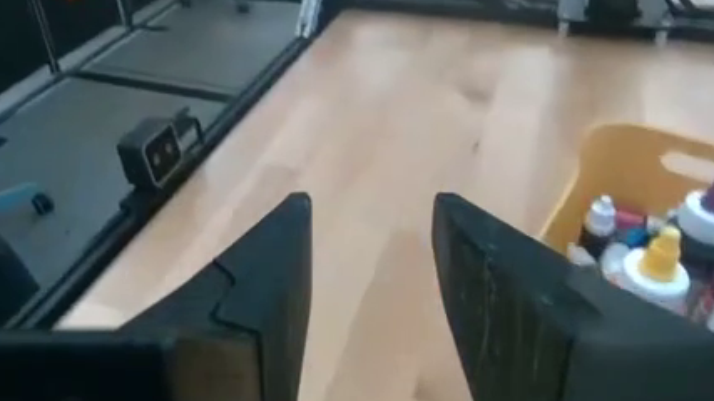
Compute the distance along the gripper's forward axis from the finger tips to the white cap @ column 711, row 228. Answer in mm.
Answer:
~142 millimetres
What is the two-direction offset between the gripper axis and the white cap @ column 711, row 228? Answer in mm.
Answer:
188 millimetres right, 82 millimetres down
